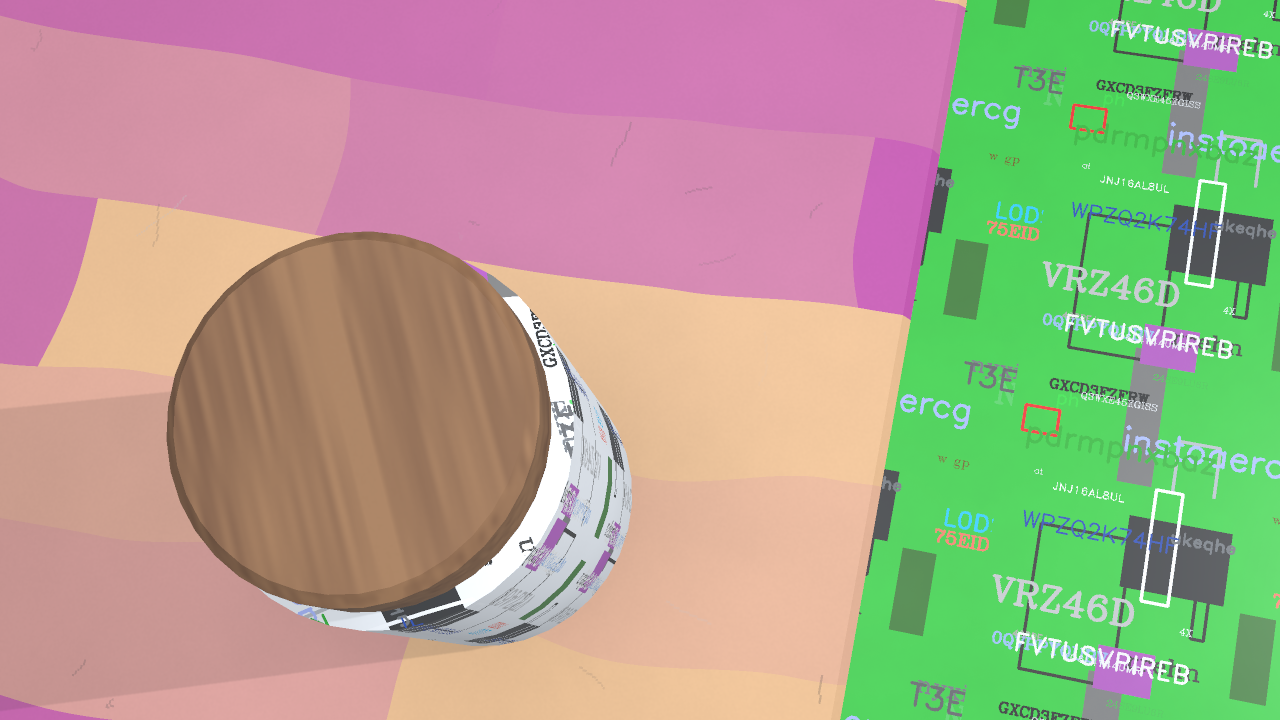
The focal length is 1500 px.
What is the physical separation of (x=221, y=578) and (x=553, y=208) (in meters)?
0.115

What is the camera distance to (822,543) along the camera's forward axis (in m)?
0.331

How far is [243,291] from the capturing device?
0.241 metres

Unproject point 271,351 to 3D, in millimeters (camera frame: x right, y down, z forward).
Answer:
(-59, -1, 239)

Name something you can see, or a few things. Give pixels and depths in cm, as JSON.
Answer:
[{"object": "jar", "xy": [396, 446], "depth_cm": 23.3}]

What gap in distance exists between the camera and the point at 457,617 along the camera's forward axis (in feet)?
0.831

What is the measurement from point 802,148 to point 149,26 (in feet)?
0.548

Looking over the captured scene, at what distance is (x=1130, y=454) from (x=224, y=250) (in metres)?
1.029

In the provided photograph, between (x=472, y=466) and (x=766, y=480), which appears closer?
(x=472, y=466)

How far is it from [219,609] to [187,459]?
0.385 ft

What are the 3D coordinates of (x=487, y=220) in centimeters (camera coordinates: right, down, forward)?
(-3.6, -3.3, 35.6)

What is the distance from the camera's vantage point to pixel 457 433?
23.2 centimetres

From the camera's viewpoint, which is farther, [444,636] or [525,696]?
[525,696]

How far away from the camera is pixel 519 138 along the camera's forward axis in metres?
0.360

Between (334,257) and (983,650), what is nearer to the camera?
(334,257)

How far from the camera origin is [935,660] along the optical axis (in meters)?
1.232

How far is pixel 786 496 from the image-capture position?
334mm

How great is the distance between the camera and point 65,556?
35.0 centimetres
